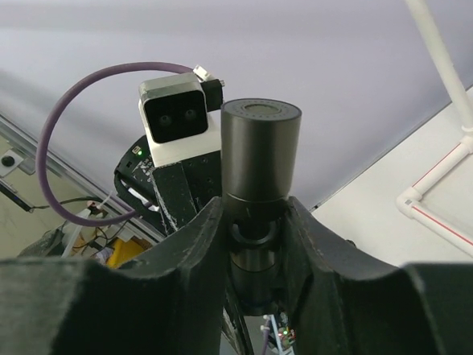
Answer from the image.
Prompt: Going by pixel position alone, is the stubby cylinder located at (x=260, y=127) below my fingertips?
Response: No.

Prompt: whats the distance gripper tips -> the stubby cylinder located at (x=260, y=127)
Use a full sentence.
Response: The separation between the fingertips and the stubby cylinder located at (x=260, y=127) measures 58 millimetres.

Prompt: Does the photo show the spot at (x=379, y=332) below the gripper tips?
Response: Yes.

